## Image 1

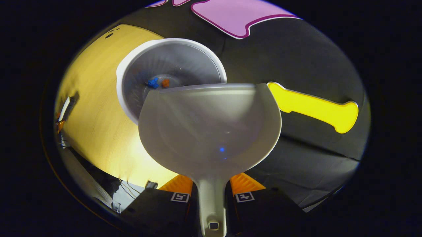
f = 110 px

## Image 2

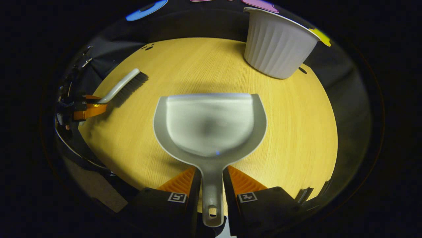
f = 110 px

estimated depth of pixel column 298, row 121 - 204 mm
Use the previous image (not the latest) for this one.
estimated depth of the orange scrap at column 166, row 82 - 256 mm
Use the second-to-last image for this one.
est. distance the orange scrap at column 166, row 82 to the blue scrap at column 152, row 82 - 38 mm
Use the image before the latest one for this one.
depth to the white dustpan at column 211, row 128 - 171 mm
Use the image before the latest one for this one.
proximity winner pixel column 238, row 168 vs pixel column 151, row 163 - pixel column 238, row 168
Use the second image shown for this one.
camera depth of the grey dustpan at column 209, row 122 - 186 mm
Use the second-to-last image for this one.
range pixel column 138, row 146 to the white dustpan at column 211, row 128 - 391 mm
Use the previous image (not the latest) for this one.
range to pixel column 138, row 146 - 367 mm
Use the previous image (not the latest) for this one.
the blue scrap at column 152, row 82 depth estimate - 236 mm
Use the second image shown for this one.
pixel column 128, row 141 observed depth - 182 mm
